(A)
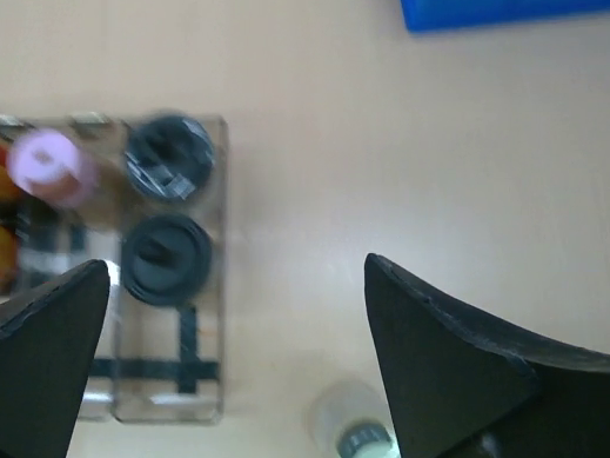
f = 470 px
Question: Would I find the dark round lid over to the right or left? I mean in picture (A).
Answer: left

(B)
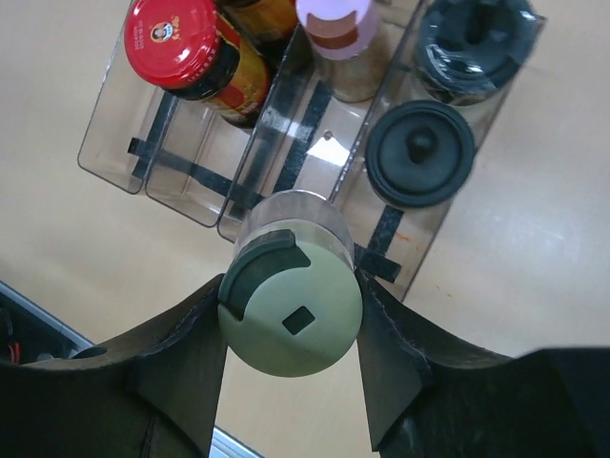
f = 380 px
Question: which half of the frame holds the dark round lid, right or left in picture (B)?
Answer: right

